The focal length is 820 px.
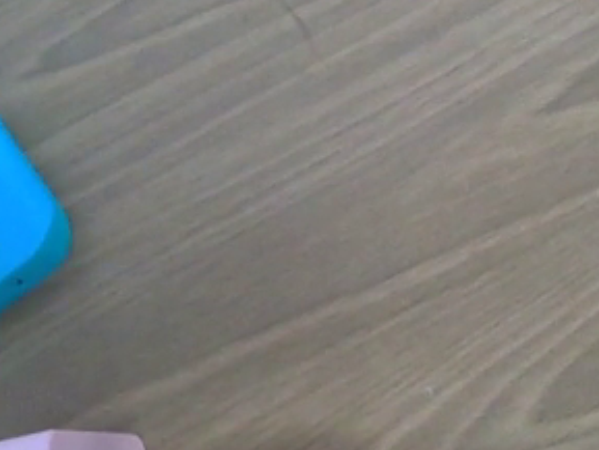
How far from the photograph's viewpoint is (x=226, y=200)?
240 millimetres

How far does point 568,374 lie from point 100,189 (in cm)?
14.5

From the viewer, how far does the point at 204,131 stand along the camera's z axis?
247 mm

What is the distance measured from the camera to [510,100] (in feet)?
0.773

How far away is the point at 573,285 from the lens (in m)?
0.218

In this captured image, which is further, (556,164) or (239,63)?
(239,63)

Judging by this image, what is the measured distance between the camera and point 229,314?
0.231 meters

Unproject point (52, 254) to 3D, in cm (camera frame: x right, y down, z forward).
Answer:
(-6.9, 0.8, 23.5)

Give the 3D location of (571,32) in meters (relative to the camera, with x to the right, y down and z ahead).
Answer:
(0.081, -0.058, 0.239)

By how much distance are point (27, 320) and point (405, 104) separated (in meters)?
0.126

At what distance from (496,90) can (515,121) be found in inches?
0.44

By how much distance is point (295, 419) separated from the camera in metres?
0.220

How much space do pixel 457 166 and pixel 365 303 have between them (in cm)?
4.8

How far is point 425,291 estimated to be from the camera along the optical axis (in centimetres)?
22.4

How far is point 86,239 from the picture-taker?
9.58 inches

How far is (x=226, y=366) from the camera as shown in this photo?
0.227m

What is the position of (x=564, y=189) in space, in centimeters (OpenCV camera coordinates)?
(7.5, -1.0, 22.6)

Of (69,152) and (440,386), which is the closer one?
(440,386)

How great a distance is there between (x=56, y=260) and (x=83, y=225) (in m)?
0.013

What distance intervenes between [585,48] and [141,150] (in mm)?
135

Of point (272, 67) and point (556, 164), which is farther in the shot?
point (272, 67)
